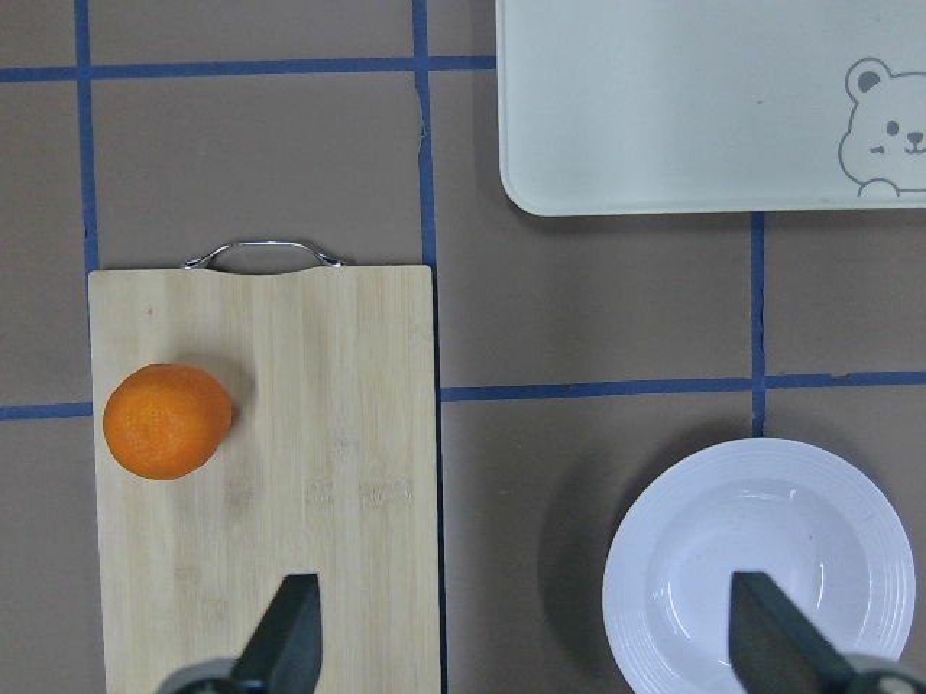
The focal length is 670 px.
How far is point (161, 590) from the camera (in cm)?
48.6
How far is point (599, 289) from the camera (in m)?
0.494
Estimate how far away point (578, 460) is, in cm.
49.9
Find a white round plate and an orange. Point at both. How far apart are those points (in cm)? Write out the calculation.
White round plate: pixel (776, 506), depth ~ 49.2 cm
Orange: pixel (168, 412), depth ~ 41.2 cm
Difference in the image plane ~ 41.7 cm
Depth difference = 49.2 - 41.2 = 8.0 cm
Total distance = sqrt(difference in the image plane**2 + depth difference**2) = sqrt(41.7**2 + 8.0**2) = 42.5 cm
